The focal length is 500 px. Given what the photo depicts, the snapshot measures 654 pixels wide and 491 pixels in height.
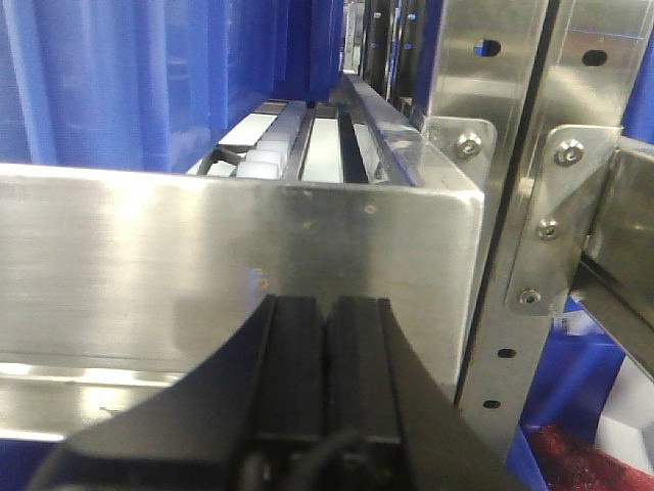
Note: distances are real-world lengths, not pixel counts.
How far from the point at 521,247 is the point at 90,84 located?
25.4 centimetres

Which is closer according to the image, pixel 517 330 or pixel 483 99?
pixel 483 99

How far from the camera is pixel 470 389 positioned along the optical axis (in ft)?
1.15

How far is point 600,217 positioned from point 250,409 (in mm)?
285

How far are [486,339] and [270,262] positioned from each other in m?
0.25

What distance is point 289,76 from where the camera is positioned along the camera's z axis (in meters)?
0.57

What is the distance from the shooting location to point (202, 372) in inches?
3.22

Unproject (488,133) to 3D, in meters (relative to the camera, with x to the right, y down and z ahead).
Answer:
(0.091, -0.047, 0.266)

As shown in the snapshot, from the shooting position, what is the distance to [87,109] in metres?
0.15

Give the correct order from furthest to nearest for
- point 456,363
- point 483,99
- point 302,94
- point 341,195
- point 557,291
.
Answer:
point 302,94 → point 557,291 → point 483,99 → point 456,363 → point 341,195

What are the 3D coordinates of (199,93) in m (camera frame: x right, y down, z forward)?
(-0.057, -0.064, 0.250)

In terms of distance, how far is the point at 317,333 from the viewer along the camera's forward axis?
0.332 feet

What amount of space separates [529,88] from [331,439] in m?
0.24

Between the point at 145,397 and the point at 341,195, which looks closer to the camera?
the point at 341,195

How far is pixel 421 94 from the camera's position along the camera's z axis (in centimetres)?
28.2

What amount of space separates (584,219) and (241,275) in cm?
24.2

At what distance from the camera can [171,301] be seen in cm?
15.1

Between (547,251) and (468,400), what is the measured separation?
12.1 cm

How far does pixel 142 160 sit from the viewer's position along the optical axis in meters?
0.18

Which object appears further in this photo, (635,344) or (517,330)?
(517,330)

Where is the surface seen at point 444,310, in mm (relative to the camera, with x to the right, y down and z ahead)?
(34, 23, 134)

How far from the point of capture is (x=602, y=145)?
10.74 inches

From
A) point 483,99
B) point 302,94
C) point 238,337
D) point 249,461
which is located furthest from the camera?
point 302,94
